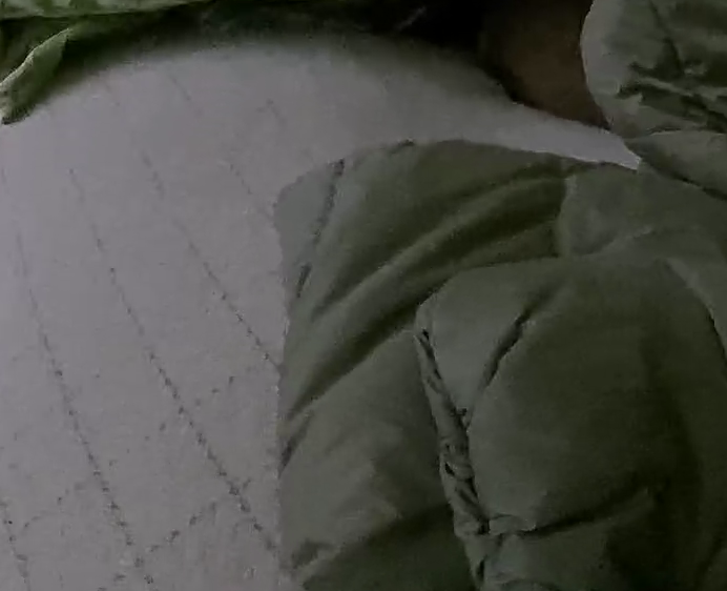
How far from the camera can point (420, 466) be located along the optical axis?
12.3 centimetres

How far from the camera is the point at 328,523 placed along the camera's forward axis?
0.399ft

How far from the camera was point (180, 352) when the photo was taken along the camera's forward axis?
214mm

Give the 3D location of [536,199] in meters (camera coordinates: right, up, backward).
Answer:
(0.047, 0.029, -0.179)

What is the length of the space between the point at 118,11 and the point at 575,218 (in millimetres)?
319

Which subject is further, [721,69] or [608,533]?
[721,69]

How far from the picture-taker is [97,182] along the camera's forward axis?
288mm

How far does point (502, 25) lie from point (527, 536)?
0.38 meters

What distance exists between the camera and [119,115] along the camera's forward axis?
331 mm

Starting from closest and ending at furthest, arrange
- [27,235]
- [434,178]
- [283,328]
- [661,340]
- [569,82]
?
[661,340] < [434,178] < [283,328] < [27,235] < [569,82]

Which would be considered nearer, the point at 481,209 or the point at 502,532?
the point at 502,532

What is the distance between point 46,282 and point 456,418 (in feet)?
0.63

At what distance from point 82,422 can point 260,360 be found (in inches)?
2.45

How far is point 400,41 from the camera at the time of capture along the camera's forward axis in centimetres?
40.0

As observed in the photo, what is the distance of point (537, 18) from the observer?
387 mm

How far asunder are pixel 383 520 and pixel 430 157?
10.8cm

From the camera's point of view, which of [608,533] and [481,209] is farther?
[481,209]

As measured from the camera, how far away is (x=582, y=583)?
0.307 feet

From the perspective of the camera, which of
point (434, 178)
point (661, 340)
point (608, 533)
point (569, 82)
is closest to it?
point (608, 533)

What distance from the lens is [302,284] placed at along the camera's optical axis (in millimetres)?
167

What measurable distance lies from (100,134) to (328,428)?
0.842ft

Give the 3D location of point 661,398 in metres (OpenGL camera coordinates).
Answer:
(0.055, -0.017, -0.109)

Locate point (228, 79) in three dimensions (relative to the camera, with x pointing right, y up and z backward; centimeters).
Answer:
(-7.9, 12.6, -35.2)
